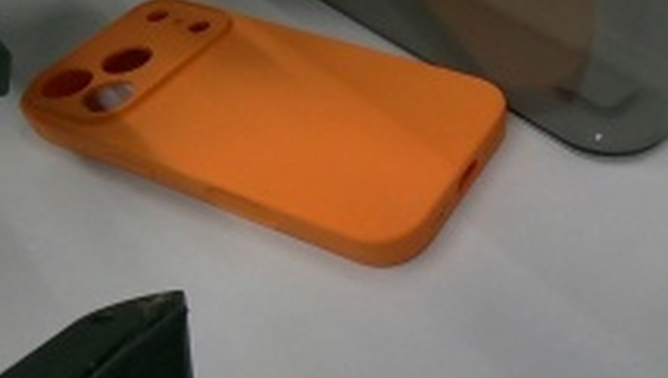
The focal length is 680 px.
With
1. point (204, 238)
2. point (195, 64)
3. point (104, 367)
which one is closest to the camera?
point (104, 367)

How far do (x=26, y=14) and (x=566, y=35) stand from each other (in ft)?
0.74

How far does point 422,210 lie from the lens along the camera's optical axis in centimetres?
18.0

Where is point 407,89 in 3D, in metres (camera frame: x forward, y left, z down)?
(0.218, -0.024, -0.031)

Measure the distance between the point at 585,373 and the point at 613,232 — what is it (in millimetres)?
46

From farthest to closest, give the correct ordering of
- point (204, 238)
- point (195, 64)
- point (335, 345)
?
point (195, 64) → point (204, 238) → point (335, 345)

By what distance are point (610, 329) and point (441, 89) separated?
9.4cm

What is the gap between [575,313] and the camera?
16.1 cm

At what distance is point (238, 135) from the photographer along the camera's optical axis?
216 millimetres

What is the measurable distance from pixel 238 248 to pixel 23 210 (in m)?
0.07

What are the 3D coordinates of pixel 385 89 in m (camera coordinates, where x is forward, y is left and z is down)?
(0.220, -0.017, -0.031)

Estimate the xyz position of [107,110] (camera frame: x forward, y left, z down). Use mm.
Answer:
(230, 69, -23)

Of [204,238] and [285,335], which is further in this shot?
[204,238]

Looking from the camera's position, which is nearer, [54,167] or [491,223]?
[491,223]

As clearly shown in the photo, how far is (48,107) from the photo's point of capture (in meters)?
0.24

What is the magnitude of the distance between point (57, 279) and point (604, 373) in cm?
14.9

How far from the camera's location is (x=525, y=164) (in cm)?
20.2

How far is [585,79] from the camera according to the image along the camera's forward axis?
0.22 m

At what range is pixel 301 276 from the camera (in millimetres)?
186

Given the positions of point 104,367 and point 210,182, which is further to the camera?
point 210,182

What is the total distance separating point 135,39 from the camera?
10.25 inches

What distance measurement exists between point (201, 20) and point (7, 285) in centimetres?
11.4

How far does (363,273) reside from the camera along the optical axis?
183 millimetres
